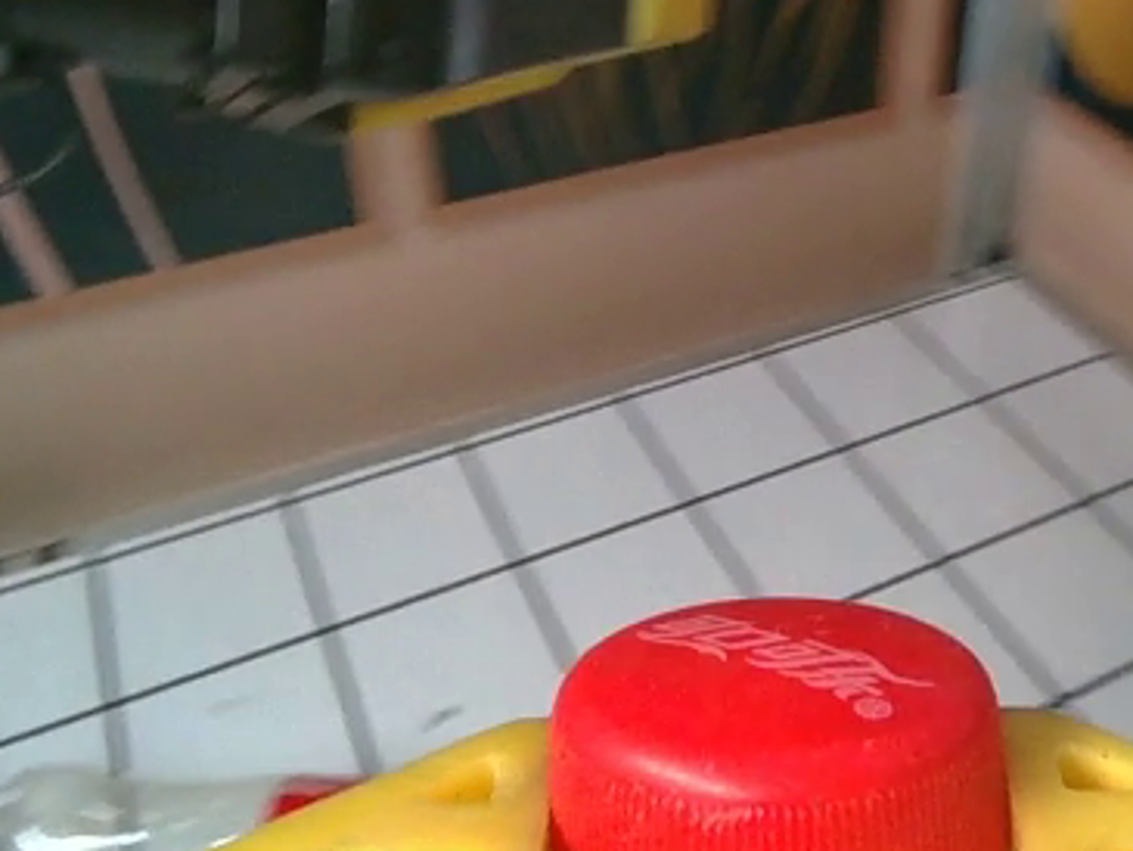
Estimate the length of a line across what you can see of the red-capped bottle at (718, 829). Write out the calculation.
True span: about 2.8 cm
Opposite edges: (550, 838), (1009, 816)
Apparent span = sqrt((1009 - 550)^2 + (838 - 816)^2) = 460 px
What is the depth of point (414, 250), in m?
0.722
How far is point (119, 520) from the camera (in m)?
0.683
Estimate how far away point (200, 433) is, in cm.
71.7
